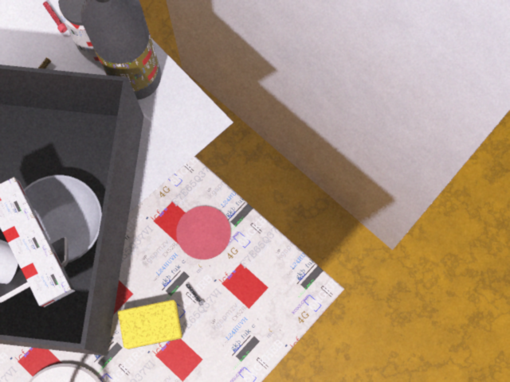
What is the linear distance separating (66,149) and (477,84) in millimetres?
666

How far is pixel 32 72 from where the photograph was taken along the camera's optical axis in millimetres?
1242

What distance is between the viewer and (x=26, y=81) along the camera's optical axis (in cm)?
128.1

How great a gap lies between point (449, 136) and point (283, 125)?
73.1cm

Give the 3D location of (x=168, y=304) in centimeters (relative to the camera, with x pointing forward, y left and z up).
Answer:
(128.3, 13.3, -17.5)

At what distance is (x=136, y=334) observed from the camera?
1.272 m

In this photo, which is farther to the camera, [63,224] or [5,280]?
[63,224]

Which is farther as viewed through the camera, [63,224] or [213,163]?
[213,163]

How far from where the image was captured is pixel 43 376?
1.276m

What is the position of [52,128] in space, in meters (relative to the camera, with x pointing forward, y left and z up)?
(1.391, 0.339, 0.105)

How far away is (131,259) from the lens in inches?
52.69

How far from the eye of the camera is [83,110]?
138.5cm

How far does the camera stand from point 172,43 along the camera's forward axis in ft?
7.871

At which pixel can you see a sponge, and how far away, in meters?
(150, 325), 1.276 meters

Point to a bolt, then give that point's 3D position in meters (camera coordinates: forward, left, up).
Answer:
(55,17), at (1.432, 0.344, 0.299)

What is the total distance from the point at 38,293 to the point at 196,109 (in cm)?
41.3

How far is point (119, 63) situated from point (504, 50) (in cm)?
55.7

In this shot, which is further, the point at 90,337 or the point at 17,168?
the point at 17,168

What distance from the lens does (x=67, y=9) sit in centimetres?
128.7
